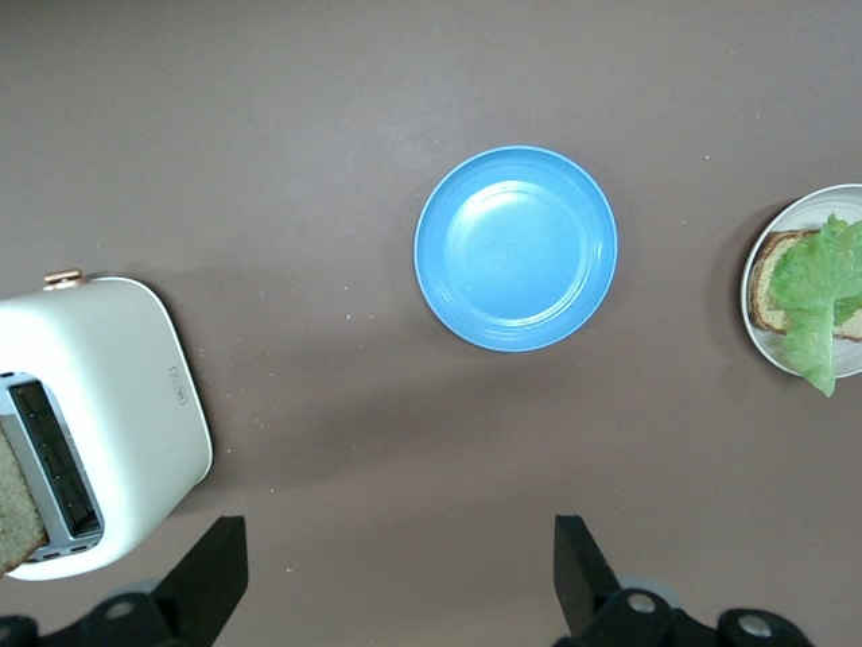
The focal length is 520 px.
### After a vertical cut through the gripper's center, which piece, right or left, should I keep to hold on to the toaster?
left

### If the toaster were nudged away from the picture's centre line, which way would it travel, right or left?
left

